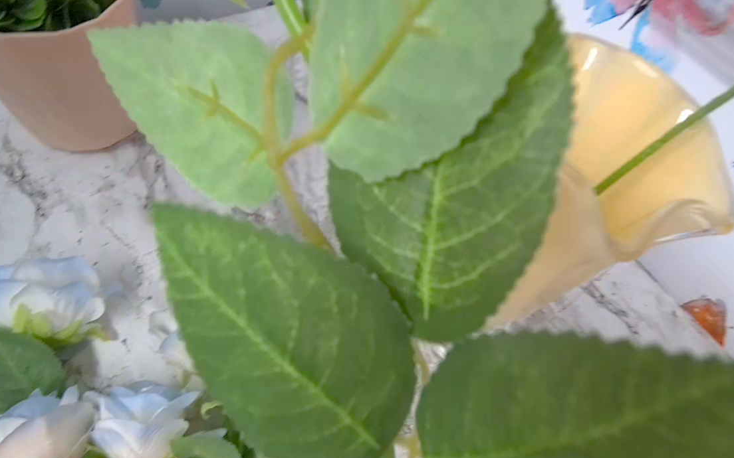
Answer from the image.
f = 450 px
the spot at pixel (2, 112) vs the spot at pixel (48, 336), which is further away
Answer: The spot at pixel (2, 112)
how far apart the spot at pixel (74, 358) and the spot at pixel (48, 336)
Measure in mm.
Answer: 31 millimetres
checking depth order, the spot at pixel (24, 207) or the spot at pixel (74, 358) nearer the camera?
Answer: The spot at pixel (74, 358)
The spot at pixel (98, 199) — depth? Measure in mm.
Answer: 424 millimetres
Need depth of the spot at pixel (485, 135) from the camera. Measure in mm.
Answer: 62 millimetres
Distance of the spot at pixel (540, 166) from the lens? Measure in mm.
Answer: 60 millimetres
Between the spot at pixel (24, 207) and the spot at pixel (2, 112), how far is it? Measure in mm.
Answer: 114 millimetres
